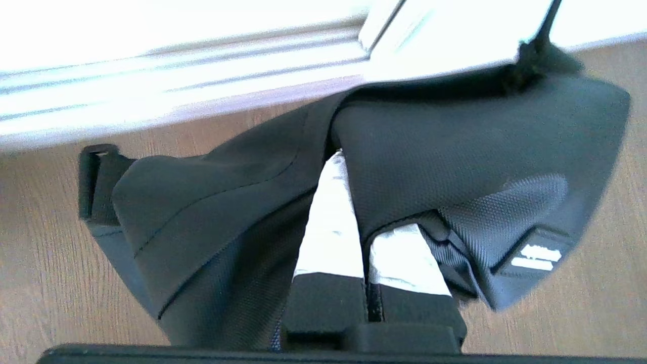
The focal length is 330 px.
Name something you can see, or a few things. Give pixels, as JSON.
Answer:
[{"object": "bag", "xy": [455, 147]}]

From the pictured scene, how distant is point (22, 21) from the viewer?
1.563 ft

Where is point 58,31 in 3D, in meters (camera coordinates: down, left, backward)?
(-0.230, 0.403, -0.486)

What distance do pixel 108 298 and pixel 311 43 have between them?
22.63 inches

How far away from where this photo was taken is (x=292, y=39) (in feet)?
1.808

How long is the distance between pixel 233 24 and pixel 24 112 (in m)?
0.333

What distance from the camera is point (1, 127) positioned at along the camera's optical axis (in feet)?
1.502

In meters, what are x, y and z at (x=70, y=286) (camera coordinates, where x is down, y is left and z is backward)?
(0.180, 0.444, -0.559)

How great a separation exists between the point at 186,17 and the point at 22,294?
1.785ft

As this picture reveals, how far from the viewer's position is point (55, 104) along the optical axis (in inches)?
18.63

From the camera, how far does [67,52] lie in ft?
1.616

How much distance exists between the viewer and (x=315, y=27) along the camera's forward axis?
564 millimetres

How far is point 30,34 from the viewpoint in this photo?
18.81 inches

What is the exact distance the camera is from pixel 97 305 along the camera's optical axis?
56.8 centimetres

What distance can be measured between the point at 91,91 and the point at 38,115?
8.0 cm
